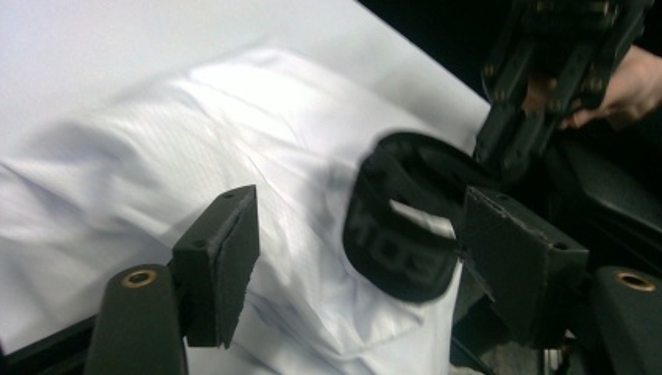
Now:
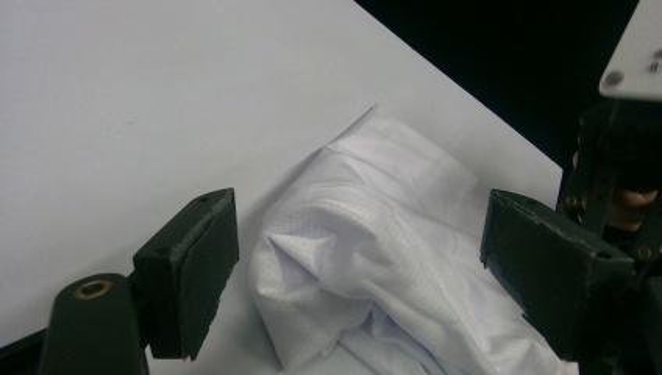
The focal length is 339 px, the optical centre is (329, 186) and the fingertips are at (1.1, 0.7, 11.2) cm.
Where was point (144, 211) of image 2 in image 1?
out of view
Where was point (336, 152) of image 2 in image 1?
[184, 80]
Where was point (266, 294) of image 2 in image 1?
[11, 236]
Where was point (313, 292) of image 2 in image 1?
[77, 228]
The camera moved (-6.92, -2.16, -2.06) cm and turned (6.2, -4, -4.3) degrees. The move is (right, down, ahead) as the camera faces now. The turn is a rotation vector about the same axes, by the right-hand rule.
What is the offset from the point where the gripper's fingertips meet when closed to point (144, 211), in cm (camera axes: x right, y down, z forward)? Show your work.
Same point in image 1: out of view, so can't triangulate
Depth ≈ 14.6 cm
Right of the camera = (x - centre x) · depth / focal length = (144 - 329) · 14.6 / 339 = -8.0 cm
Down from the camera = (y - centre y) · depth / focal length = (211 - 186) · 14.6 / 339 = 1.1 cm
From the fingertips = (right, down, depth) - fingertips = (-8.0, 1.1, 14.6) - (1.1, 0.7, 11.2) = (-9.1, 0.4, 3.4) cm
Would closing now pinch that exact spot? no
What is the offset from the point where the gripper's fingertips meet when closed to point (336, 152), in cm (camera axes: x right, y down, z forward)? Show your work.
Same point in image 1: (184, 80)
Lens distortion: small
Without the rotation = (184, 80) rotated by (-6.2, 4, 4.3) degrees = (221, 112)
Disparity in x = 221 - 336 = -115 px
Pixels from centre = 221 - 329 = -108 px
Depth = (focal length · move right - pixels from centre · move ahead) / disparity = (339 · (-6.92) - (-108) · (-2.06)) / (-115) = (-2345.88 - 222.48) / (-115) = -2568.36 / (-115) = 22.3 cm
Right of the camera = (x - centre x) · depth / focal length = (336 - 329) · 22.3 / 339 = 0.5 cm
Down from the camera = (y - centre y) · depth / focal length = (152 - 186) · 22.3 / 339 = -2.2 cm
From the fingertips = (right, down, depth) - fingertips = (0.5, -2.2, 22.3) - (1.1, 0.7, 11.2) = (-0.6, -2.9, 11.1) cm
Would closing now pinch that exact spot? no
